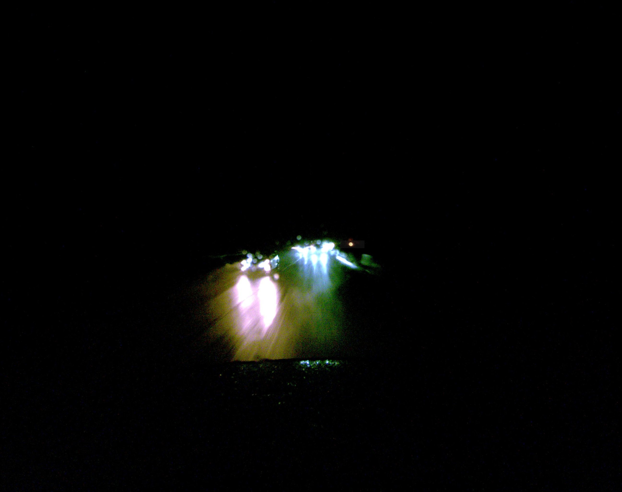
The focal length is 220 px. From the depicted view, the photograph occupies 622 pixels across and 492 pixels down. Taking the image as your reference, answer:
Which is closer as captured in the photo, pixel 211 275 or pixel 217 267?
pixel 211 275

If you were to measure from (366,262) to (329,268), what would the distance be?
334cm

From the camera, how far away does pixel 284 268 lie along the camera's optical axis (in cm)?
1657

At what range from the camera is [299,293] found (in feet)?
25.4

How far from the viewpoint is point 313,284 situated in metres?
9.27

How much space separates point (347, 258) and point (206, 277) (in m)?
12.6

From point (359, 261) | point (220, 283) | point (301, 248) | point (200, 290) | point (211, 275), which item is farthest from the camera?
point (301, 248)

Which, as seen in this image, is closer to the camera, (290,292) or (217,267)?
(290,292)

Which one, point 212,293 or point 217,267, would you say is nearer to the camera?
point 212,293

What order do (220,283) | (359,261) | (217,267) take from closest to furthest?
1. (220,283)
2. (359,261)
3. (217,267)

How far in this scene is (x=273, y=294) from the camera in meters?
7.70

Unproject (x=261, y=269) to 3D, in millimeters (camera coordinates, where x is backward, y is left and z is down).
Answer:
(-12348, 2870, 1168)

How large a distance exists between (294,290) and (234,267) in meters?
12.2

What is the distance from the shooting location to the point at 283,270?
50.4ft

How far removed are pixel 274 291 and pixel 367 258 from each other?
21.4 feet

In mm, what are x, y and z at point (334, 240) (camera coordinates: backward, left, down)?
(-4282, -432, -161)

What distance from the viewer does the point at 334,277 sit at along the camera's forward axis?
1131 cm

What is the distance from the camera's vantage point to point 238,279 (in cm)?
1182

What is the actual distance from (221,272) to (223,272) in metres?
0.12

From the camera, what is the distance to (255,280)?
11733 millimetres

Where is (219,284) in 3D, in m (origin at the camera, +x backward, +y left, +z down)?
(-10.07, 4.25, 1.67)

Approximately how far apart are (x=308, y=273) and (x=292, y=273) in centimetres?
98

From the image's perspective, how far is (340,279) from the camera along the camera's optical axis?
10.5 metres
